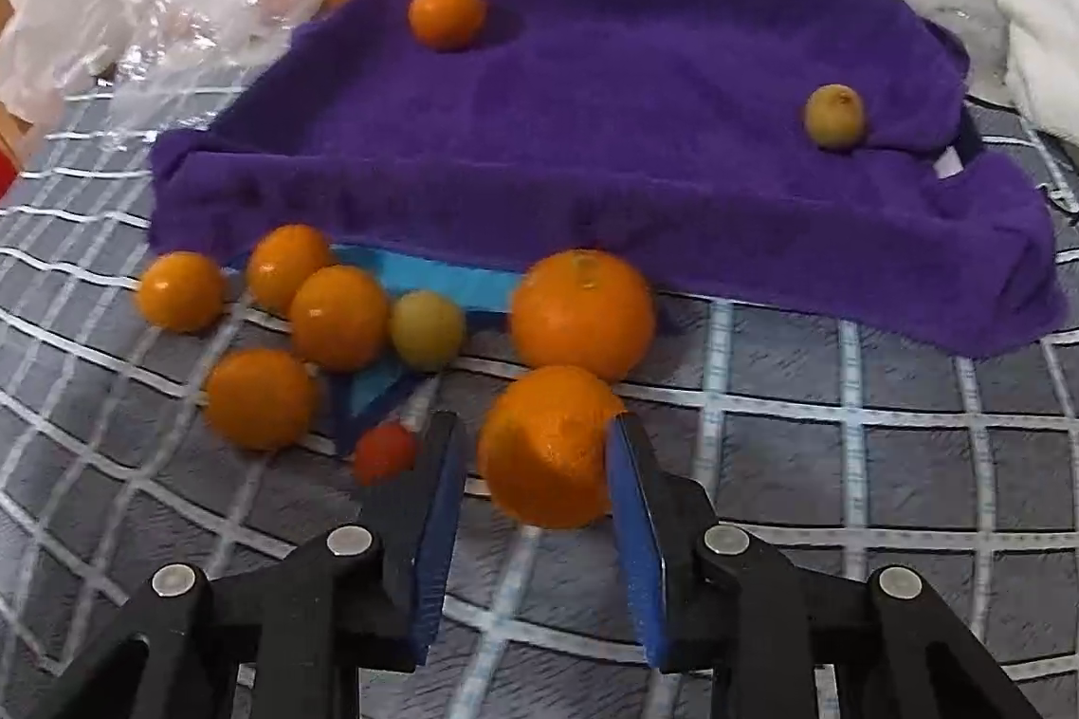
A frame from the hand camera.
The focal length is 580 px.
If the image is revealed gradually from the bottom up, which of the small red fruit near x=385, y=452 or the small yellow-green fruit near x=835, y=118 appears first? the small red fruit
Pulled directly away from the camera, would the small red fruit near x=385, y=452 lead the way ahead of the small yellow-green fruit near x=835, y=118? no
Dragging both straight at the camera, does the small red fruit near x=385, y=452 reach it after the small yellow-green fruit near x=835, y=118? no
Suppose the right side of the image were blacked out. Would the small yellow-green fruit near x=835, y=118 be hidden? yes
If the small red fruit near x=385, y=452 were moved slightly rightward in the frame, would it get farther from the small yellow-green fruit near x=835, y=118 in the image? no
